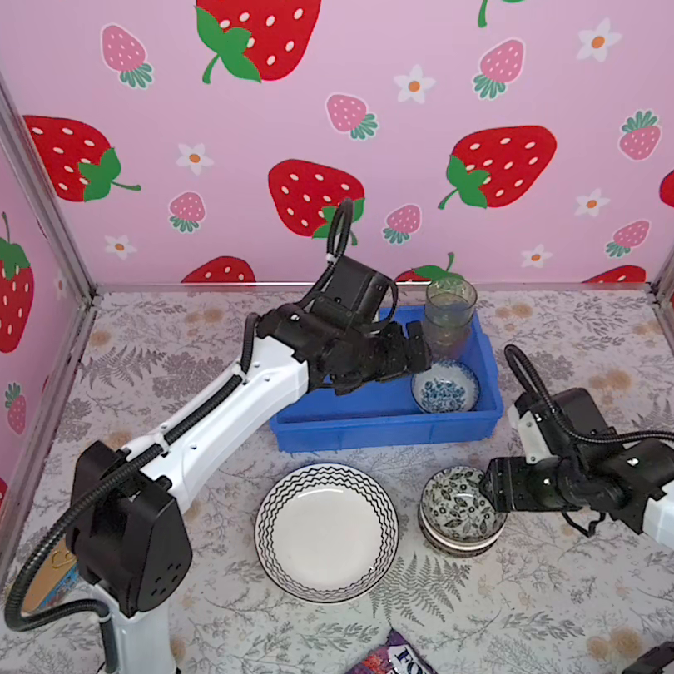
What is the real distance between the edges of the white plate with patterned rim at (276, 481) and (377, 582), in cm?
20.6
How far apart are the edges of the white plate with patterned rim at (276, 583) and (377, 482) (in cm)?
20.3
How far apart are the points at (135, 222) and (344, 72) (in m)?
0.48
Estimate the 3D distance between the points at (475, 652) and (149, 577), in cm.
51.6
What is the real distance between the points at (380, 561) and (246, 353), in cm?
44.3
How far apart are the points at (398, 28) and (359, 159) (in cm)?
22.5
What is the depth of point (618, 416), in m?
1.05
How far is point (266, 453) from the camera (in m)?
1.00
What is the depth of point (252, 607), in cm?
85.0
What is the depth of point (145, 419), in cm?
104.8
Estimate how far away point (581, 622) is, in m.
0.83
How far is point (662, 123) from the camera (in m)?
1.01
